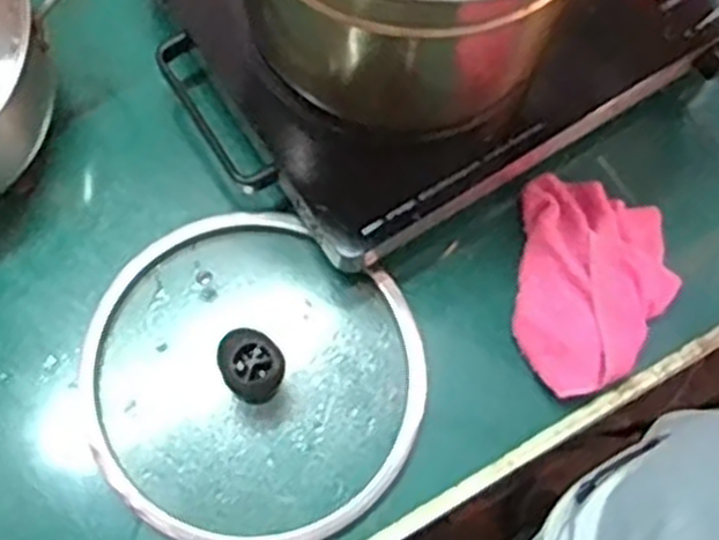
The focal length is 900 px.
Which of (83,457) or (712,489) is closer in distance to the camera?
(712,489)

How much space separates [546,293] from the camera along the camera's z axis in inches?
26.44

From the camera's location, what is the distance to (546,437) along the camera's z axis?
2.171 ft

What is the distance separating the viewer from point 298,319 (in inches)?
26.40

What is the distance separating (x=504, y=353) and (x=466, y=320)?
0.037 meters

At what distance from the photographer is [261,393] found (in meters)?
0.601

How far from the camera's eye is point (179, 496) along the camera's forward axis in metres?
0.623

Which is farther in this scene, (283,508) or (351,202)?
(351,202)

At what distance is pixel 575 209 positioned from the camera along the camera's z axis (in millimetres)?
696

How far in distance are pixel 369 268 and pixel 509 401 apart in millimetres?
143

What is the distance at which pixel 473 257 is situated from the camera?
0.692 m

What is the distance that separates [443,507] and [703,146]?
546 mm

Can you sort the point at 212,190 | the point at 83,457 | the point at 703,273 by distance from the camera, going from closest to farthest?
the point at 83,457 < the point at 212,190 < the point at 703,273

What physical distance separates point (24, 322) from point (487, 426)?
0.351m

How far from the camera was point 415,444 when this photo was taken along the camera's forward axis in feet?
2.153

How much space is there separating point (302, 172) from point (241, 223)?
72mm

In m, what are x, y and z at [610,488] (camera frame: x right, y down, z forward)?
(0.127, 0.111, 0.461)

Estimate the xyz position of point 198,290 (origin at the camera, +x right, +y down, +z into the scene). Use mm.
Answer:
(-121, 16, 674)

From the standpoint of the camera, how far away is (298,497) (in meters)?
0.636

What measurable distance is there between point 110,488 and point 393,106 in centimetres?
33.7

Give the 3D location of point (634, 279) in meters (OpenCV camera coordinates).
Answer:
(0.204, 0.007, 0.678)

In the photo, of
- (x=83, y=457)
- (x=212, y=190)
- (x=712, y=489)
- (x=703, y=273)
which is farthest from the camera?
(x=703, y=273)
